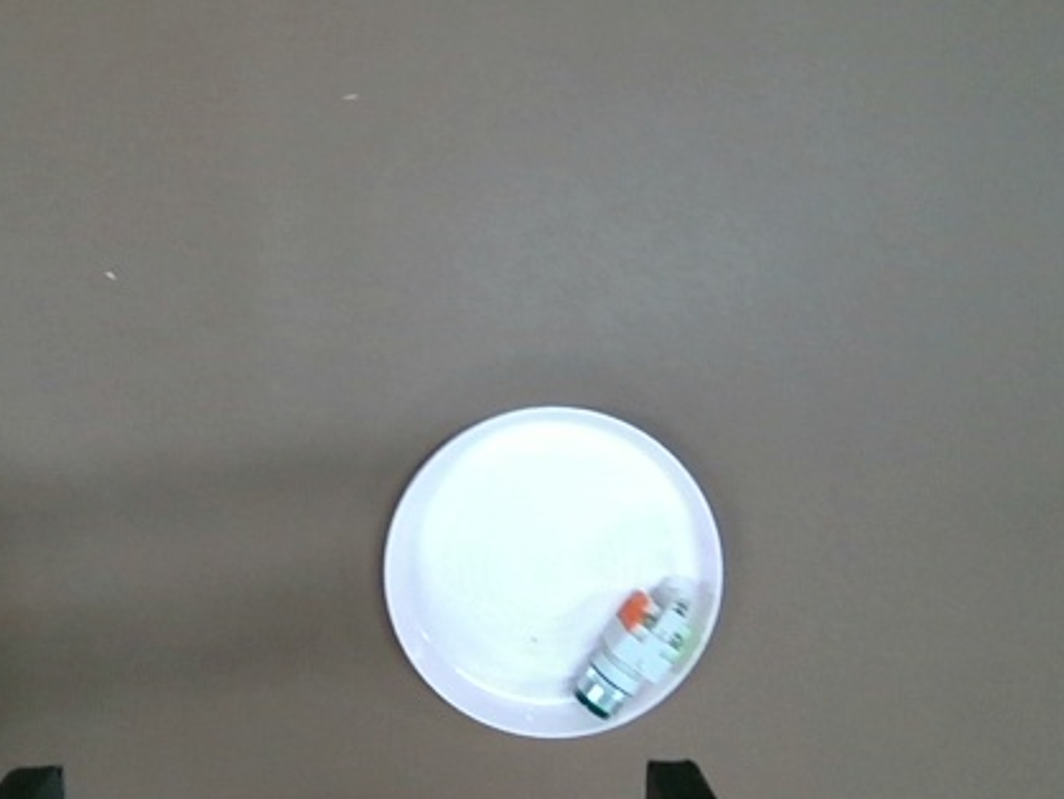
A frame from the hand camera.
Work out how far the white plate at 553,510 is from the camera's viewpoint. 55.2 centimetres
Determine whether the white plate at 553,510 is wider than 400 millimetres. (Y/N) N
